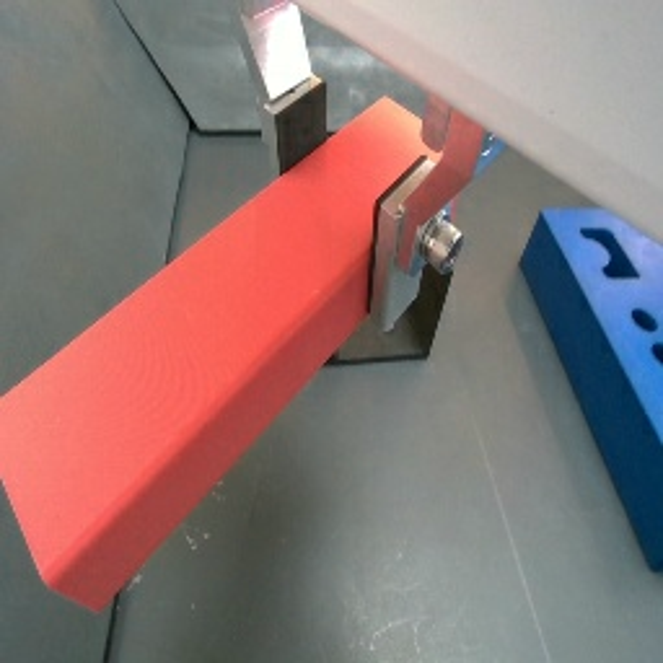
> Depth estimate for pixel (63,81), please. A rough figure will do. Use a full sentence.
Pixel (63,81) lies at roughly 36 cm from the camera.
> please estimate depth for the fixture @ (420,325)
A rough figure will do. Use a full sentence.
The fixture @ (420,325) lies at roughly 34 cm from the camera.
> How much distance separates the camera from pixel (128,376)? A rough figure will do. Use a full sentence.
Pixel (128,376) sits 11 cm from the camera.
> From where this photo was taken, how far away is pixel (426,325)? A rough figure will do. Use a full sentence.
The distance between the lens and pixel (426,325) is 33 cm.
